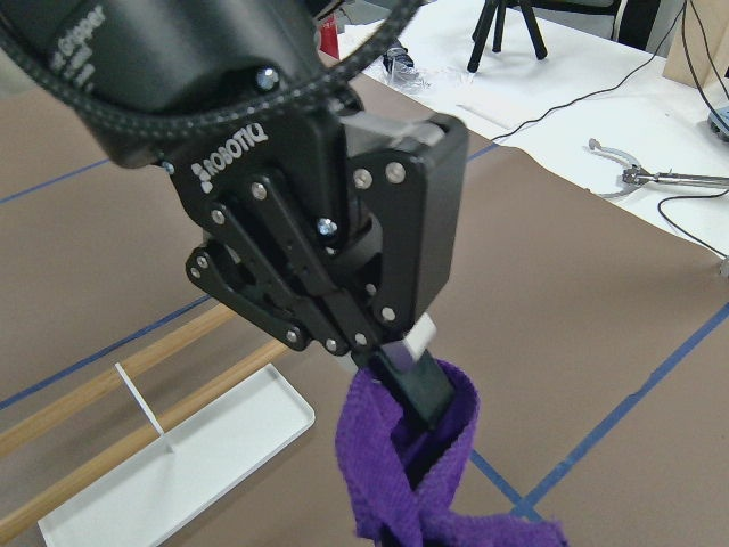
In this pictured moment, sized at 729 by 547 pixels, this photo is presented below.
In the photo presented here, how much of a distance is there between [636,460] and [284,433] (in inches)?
12.69

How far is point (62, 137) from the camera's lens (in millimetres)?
957

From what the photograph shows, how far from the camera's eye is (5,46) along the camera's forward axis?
0.482 ft

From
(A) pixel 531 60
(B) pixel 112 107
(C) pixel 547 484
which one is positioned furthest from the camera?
(A) pixel 531 60

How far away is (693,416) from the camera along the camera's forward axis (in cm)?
49.4

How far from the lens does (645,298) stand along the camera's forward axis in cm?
59.8

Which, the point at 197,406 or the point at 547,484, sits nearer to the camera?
the point at 197,406

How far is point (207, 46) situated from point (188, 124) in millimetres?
22

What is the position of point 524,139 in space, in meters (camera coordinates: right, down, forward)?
(0.313, -0.261, 1.041)

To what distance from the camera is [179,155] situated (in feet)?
0.577

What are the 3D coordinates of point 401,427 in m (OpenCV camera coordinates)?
(0.013, 0.059, 0.198)

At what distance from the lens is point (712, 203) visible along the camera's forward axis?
2.853ft

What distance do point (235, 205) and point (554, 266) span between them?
0.541 meters

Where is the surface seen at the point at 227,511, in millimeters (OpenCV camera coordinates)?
(-121, 210, 461)

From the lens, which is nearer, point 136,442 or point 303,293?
point 303,293

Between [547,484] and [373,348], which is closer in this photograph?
[373,348]

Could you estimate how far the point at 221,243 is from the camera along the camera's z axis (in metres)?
0.205

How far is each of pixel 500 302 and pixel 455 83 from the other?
716 millimetres

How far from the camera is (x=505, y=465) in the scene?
0.473 metres

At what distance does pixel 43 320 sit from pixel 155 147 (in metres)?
0.580

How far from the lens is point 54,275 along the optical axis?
69.5 centimetres

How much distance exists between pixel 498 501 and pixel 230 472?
24.1cm

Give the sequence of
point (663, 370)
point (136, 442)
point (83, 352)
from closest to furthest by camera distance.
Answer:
1. point (136, 442)
2. point (663, 370)
3. point (83, 352)
